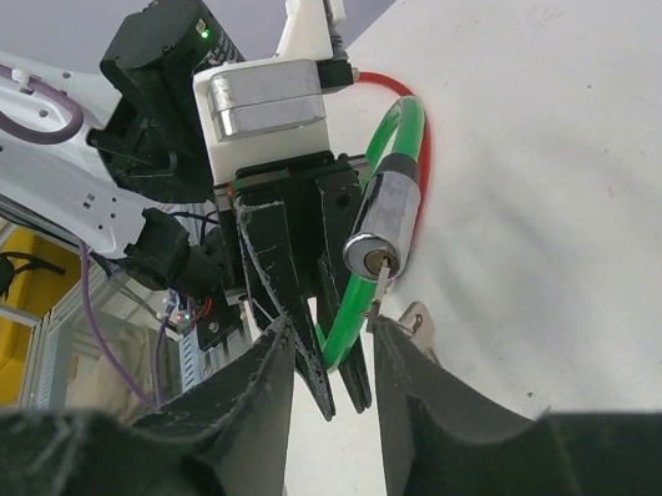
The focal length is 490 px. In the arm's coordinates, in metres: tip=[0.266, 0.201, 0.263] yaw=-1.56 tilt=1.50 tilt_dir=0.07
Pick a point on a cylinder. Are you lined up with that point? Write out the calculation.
Cylinder: pixel (378, 233)
Spot straight below the gripper: (565, 466)
Error right in the picture ≈ 0.015 m, after correcting for the viewing angle (in raw pixels, the point is left of the landing spot)
Error up in the picture ≈ 0.032 m
Picture right, in the arm's axes = (cos(yaw), sin(yaw)) = (cos(-1.56), sin(-1.56)) = (0.011, -1.000)
Picture up, in the arm's axes = (-sin(yaw), cos(yaw)) = (1.000, 0.011)
Move = error right × picture right + error up × picture up = 0.015 × (0.011, -1.000) + 0.032 × (1.000, 0.011) = (0.032, -0.015) m
Target = tip + move = (0.266, 0.201) + (0.032, -0.015) = (0.298, 0.186) m
Distance to move = √(0.032² + (-0.015)²) = 0.035 m
Lined up (within 0.02 m)? 0.035 ≥ 0.02, so no
